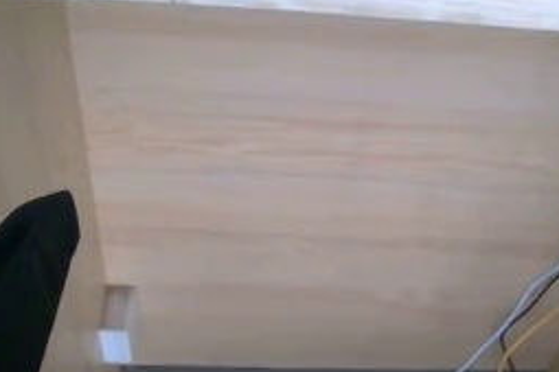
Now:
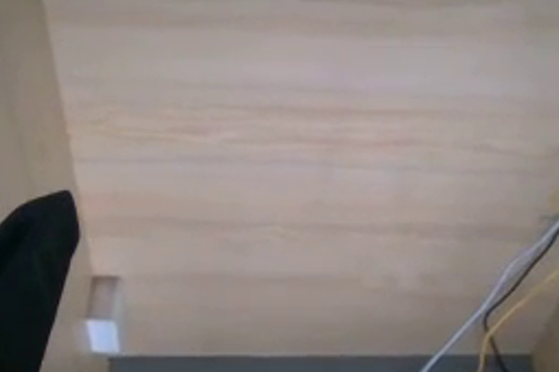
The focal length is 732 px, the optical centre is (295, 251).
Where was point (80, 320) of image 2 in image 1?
[92, 329]
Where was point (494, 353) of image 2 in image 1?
[510, 369]
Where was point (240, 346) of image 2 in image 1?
[252, 358]
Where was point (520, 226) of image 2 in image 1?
[542, 243]
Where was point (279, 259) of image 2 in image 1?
[296, 271]
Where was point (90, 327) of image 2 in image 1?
[103, 336]
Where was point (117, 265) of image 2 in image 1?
[131, 275]
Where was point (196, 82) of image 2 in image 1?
[219, 93]
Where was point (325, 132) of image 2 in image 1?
[348, 146]
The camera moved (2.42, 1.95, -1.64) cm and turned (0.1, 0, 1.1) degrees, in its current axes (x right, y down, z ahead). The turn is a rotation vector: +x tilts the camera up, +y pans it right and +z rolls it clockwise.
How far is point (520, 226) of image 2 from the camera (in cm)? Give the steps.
In image 1: (542, 243)
Lens distortion: small
Corrected for the turn = (542, 243) rotated by (-0.1, 0, -1.1) degrees = (542, 240)
Shift in x = 542 - 520 = 22 px
Pixels from centre = 542 - 295 = 247 px
Depth = (focal length * move right - pixels from centre * move ahead) / shift = (732 * 2.42 - 247 * (-1.64)) / 22 = (1771.44 - (-405.08)) / 22 = 2176.52 / 22 = 98.9 cm
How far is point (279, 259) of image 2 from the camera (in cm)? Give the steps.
In image 1: (296, 271)
Lens distortion: small
Corrected for the turn = (296, 271) rotated by (-0.1, 0, -1.1) degrees = (296, 272)
Shift in x = 296 - 279 = 17 px
Pixels from centre = 296 - 295 = 1 px
Depth = (focal length * move right - pixels from centre * move ahead) / shift = (732 * 2.42 - 1 * (-1.64)) / 17 = (1771.44 - (-1.64)) / 17 = 1773.08 / 17 = 104.3 cm
